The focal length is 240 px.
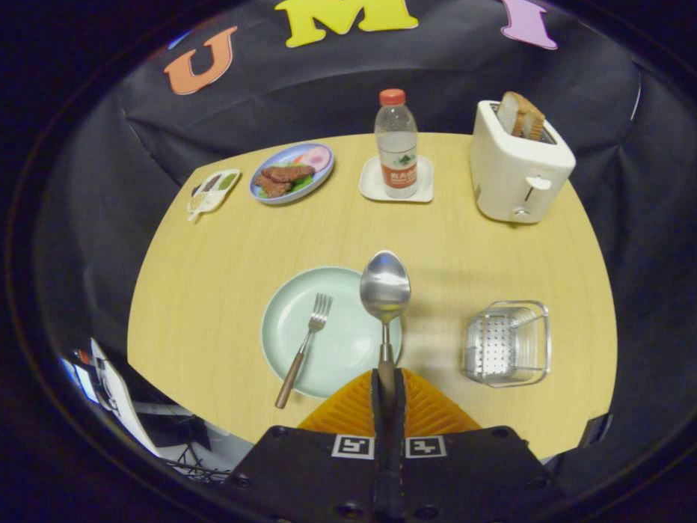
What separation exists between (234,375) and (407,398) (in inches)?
13.86

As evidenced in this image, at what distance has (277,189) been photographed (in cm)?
46.5

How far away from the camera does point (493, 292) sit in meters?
0.29

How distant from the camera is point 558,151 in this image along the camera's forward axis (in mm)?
188

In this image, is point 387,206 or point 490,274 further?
point 387,206

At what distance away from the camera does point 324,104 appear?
0.54 meters

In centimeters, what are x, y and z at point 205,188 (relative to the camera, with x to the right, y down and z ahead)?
(-43.6, -24.4, 58.6)

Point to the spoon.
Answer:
(384, 289)

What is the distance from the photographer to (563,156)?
18.3 centimetres

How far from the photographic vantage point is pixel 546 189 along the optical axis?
0.22 meters

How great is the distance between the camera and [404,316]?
0.31m

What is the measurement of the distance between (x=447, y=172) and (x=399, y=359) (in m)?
0.40

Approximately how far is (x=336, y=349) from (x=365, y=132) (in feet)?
2.18

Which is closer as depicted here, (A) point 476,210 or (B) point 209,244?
(A) point 476,210

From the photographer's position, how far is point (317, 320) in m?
0.33

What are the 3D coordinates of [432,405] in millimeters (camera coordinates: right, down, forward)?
(35, 77, 87)

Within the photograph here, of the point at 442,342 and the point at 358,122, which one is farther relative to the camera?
the point at 358,122

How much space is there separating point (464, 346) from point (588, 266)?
0.28 meters
